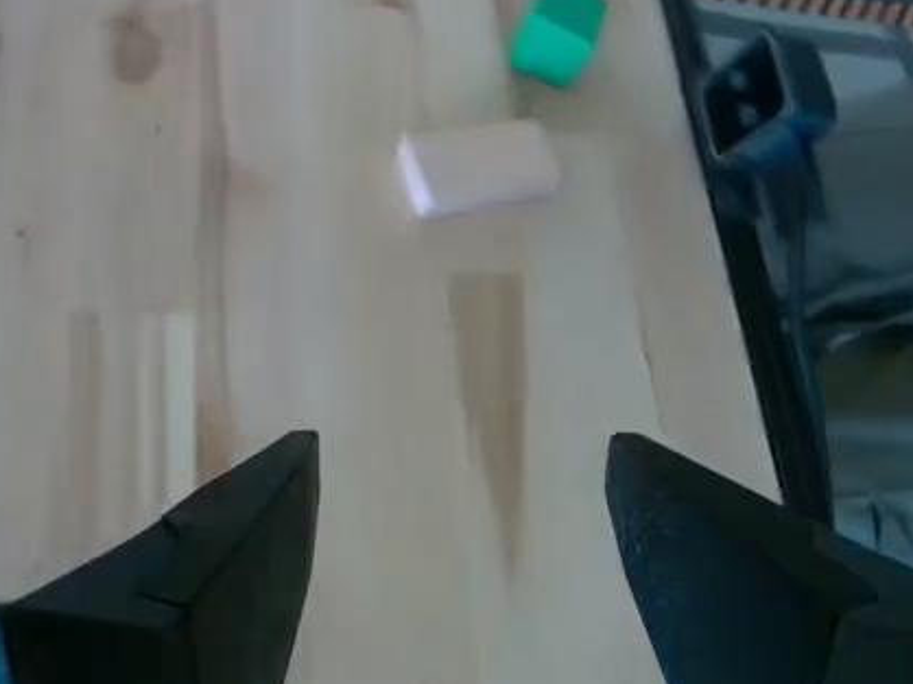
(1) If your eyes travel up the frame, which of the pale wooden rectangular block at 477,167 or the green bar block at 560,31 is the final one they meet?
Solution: the green bar block
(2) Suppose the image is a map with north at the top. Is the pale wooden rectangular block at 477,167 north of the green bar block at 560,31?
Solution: no
